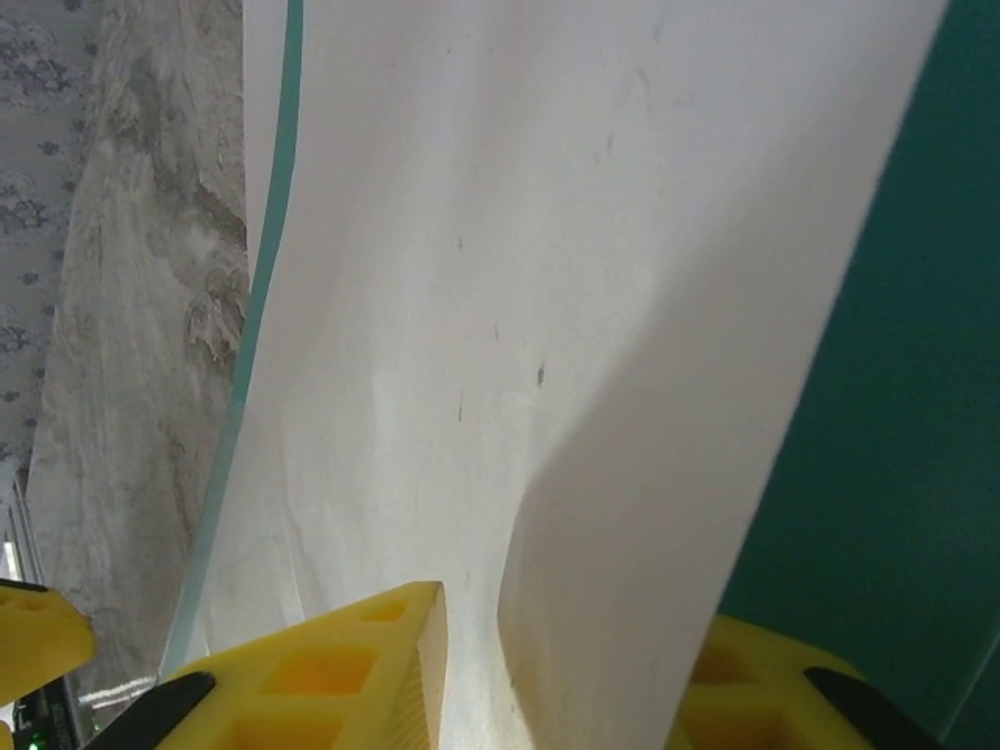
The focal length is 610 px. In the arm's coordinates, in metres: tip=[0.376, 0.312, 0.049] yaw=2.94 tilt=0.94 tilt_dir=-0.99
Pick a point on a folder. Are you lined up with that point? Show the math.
Folder: pixel (891, 471)
Going straight down, the gripper lands at: (613, 583)
Gap right in the picture ~ 0.047 m
Gap up in the picture ~ 0.019 m
Picture right, in the arm's axes = (cos(yaw), sin(yaw)) = (cos(2.94), sin(2.94)) = (-0.980, 0.200)
Picture up, in the arm's axes = (-sin(yaw), cos(yaw)) = (-0.200, -0.980)
Move = gap right * picture right + gap up * picture up = 0.047 * (-0.980, 0.200) + 0.019 * (-0.200, -0.980) = (-0.050, -0.009) m
Target = tip + move = (0.376, 0.312) + (-0.050, -0.009) = (0.326, 0.303) m
Length of the move = sqrt((-0.050)**2 + (-0.009)**2) = 0.051 m
Lined up (within 0.02 m)? 0.051 >= 0.02, so no
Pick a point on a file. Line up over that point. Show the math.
File: pixel (516, 235)
Going straight down, the gripper lands at: (613, 583)
Gap right in the picture ~ -0.019 m
Gap up in the picture ~ 0.073 m
Picture right, in the arm's axes = (cos(yaw), sin(yaw)) = (cos(2.94), sin(2.94)) = (-0.980, 0.200)
Picture up, in the arm's axes = (-sin(yaw), cos(yaw)) = (-0.200, -0.980)
Move = gap right * picture right + gap up * picture up = -0.019 * (-0.980, 0.200) + 0.073 * (-0.200, -0.980) = (0.004, -0.075) m
Target = tip + move = (0.376, 0.312) + (0.004, -0.075) = (0.380, 0.237) m
Length of the move = sqrt(0.004**2 + (-0.075)**2) = 0.075 m
Lined up before moving (within 0.02 m)? 0.075 >= 0.02, so no
